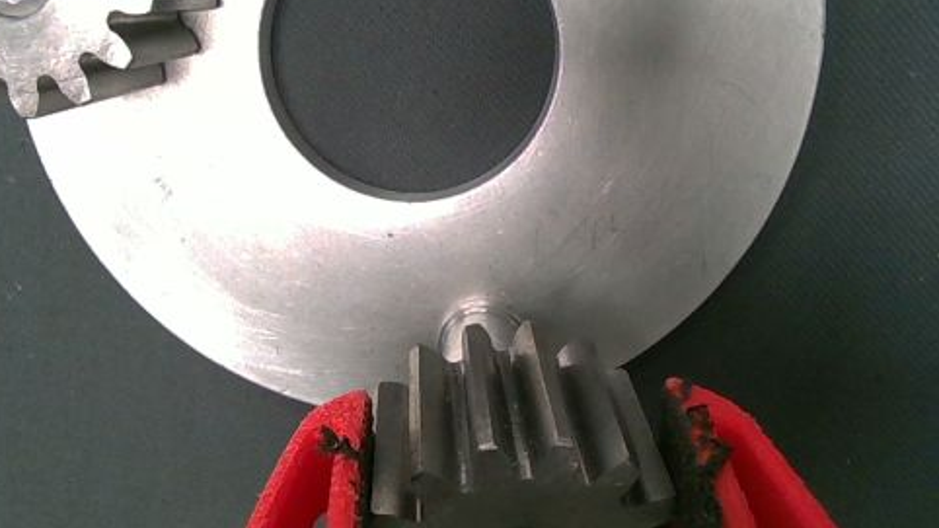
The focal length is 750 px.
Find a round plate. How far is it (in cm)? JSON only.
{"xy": [306, 277], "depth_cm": 13.7}
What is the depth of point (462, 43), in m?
0.13
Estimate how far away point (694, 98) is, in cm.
12.6
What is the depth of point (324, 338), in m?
0.14
